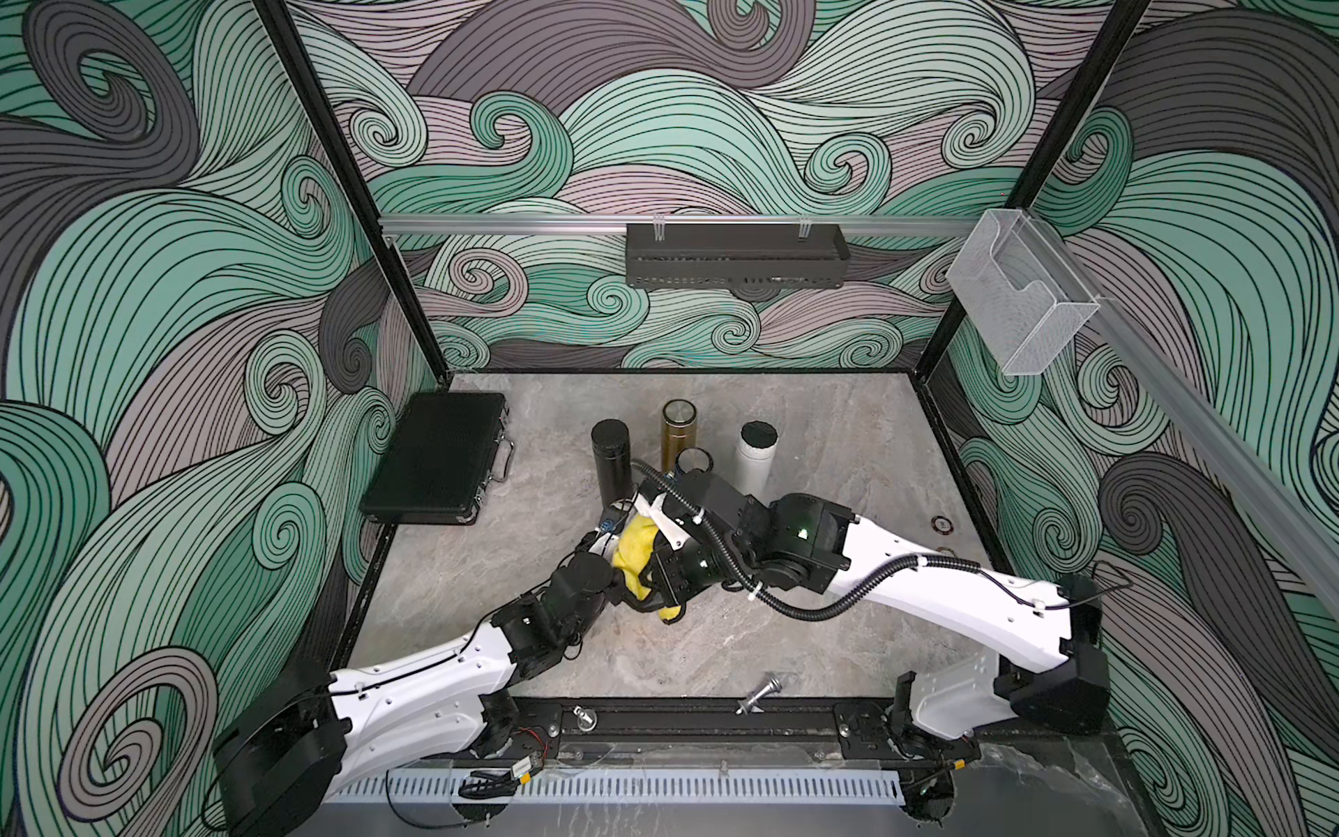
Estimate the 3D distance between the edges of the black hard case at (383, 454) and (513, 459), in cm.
24.9
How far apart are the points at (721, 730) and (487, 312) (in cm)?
94.8
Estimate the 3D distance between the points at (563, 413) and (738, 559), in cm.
75.3
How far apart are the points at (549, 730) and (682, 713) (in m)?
0.199
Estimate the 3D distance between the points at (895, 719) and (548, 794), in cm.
48.3
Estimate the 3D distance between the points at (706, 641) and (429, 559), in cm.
52.0
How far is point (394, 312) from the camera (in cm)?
107.8
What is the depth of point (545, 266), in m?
1.065
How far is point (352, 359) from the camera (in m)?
0.931
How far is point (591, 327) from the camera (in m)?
1.188
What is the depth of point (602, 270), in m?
1.079
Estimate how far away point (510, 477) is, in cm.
104.5
